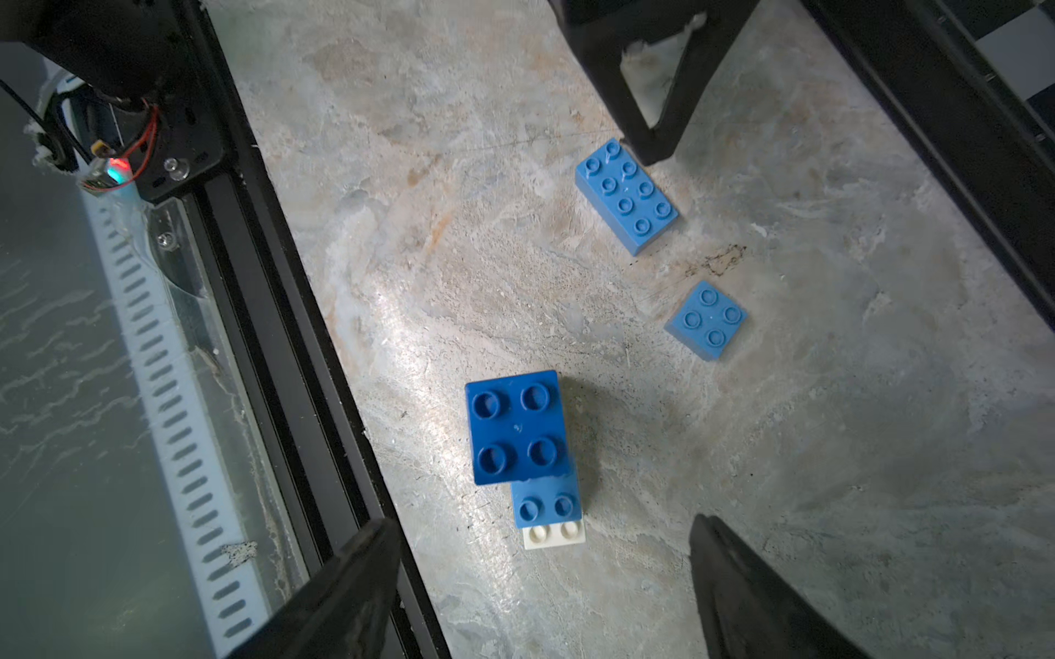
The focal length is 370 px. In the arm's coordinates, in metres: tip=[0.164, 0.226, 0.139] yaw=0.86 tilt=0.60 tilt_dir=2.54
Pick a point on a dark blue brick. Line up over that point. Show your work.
Dark blue brick: pixel (517, 429)
Where the gripper would land: (555, 445)
Offset right in the image ≈ -0.010 m
Offset up in the image ≈ 0.022 m
Image right, in the arm's axes = (cos(yaw), sin(yaw)) = (cos(0.86), sin(0.86)) = (0.652, 0.758)
Image up, in the arm's axes = (-sin(yaw), cos(yaw)) = (-0.758, 0.652)
Move = offset right × image right + offset up × image up = -0.010 × (0.652, 0.758) + 0.022 × (-0.758, 0.652) = (-0.023, 0.007) m
Target = tip + move = (0.164, 0.226) + (-0.023, 0.007) = (0.141, 0.233) m
Distance to move = √((-0.023)² + 0.007²) = 0.024 m
Lined up before moving (within 0.02 m)? 0.024 ≥ 0.02, so no
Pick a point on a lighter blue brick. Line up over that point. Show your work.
Lighter blue brick: pixel (544, 505)
Where the gripper would land: (555, 445)
Offset right in the image ≈ -0.003 m
Offset up in the image ≈ -0.017 m
Image right, in the arm's axes = (cos(yaw), sin(yaw)) = (cos(0.86), sin(0.86)) = (0.652, 0.758)
Image up, in the arm's axes = (-sin(yaw), cos(yaw)) = (-0.758, 0.652)
Move = offset right × image right + offset up × image up = -0.003 × (0.652, 0.758) + (-0.017) × (-0.758, 0.652) = (0.011, -0.013) m
Target = tip + move = (0.164, 0.226) + (0.011, -0.013) = (0.175, 0.213) m
Distance to move = √(0.011² + (-0.013)²) = 0.017 m
Lined up before moving (within 0.02 m)? 0.017 < 0.02, so yes
